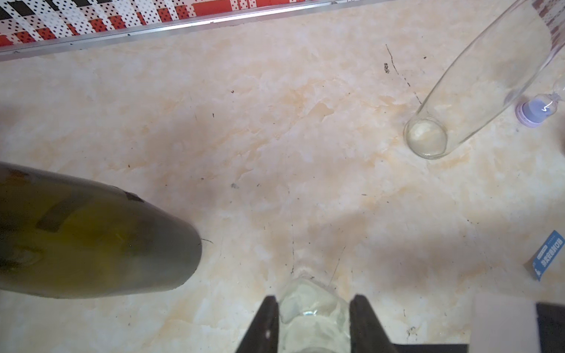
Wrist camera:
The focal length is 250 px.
How much farther from the camera is pixel (42, 57) than pixel (405, 193)?
Approx. 10 centimeters.
Can you tell how far pixel (301, 103) is from the camera?
Approx. 40 centimeters.
For this image, determine the depth of pixel (234, 87).
Approx. 41 centimeters.
What's the camera's distance to pixel (129, 37)?
Approx. 45 centimeters.
